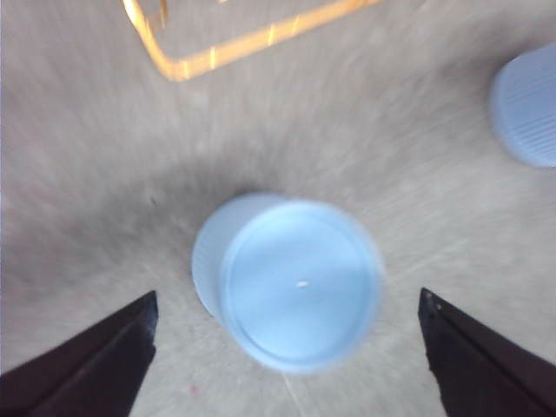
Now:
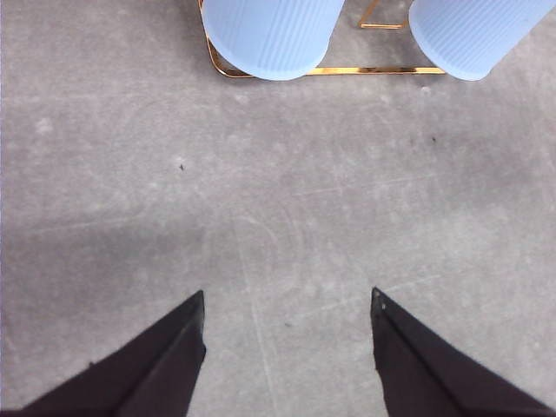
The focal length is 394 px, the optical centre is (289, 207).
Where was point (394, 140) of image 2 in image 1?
[394, 89]
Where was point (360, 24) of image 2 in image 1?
out of view
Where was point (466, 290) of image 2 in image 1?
[505, 246]
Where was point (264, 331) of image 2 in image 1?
hidden
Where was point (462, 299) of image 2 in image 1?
[500, 257]
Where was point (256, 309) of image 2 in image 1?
hidden
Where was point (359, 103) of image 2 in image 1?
[342, 55]
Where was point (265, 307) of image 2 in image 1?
hidden
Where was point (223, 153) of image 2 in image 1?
[194, 170]
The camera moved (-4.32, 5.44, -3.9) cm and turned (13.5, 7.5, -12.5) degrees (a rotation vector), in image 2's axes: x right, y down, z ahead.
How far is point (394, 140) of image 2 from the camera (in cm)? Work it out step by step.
In image 1: (394, 89)
Lens distortion: small
With the camera's turn undone = (394, 89) rotated by (-13.5, -7.5, 12.5) degrees = (350, 205)
Shift in y = 205 - 140 = 65 px
Pixels from centre = 205 - 207 = -2 px
Depth = (focal length · move down - pixels from centre · move ahead) / shift = (394 · 5.44 - (-2) · (-3.9)) / 65 = (2143.36 - 7.8) / 65 = 2135.56 / 65 = 32.9 cm
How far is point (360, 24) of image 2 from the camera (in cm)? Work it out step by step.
In image 1: out of view, so can't triangulate
Estimated depth ≈ 34.3 cm
